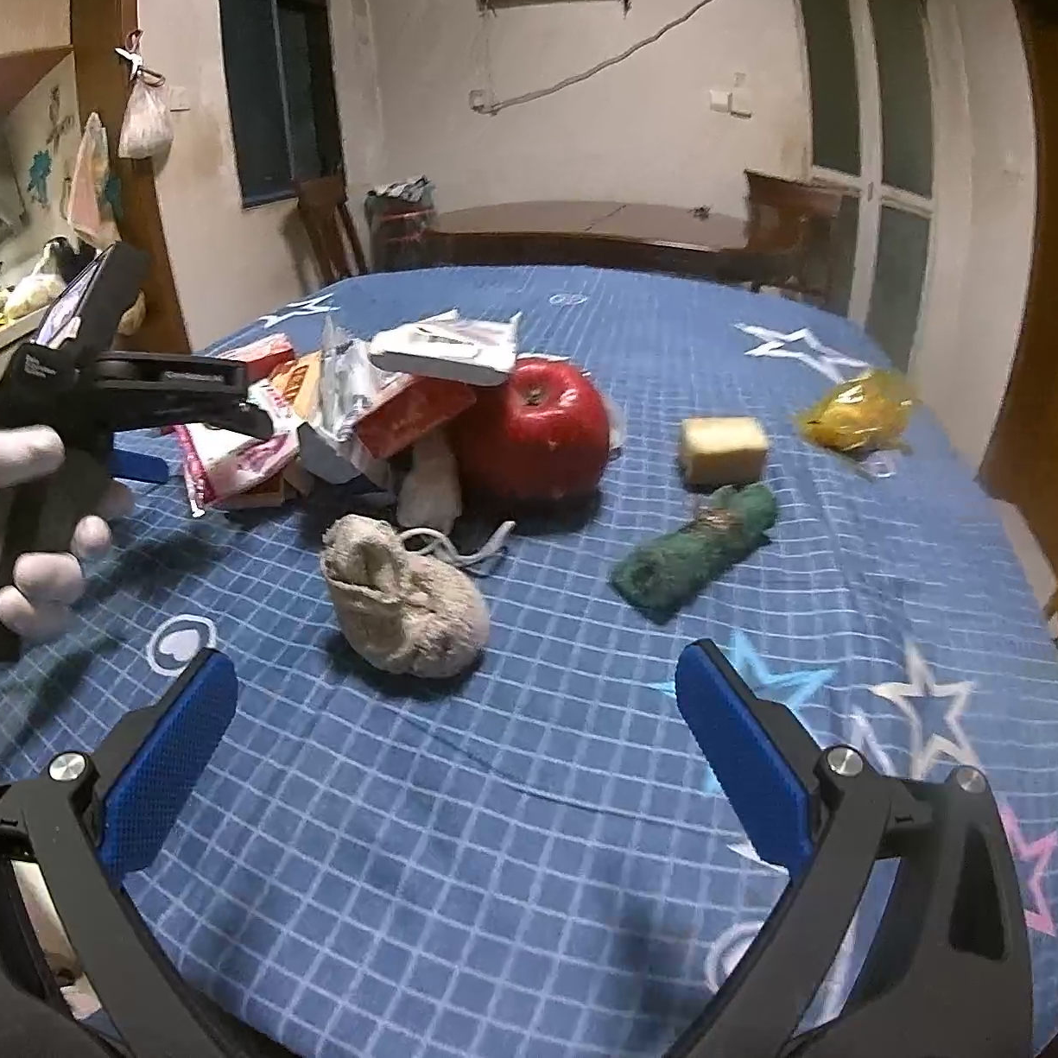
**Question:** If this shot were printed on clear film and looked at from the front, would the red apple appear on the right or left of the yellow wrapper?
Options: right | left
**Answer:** left

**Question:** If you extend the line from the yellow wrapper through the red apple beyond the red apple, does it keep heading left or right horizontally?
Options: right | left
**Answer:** left

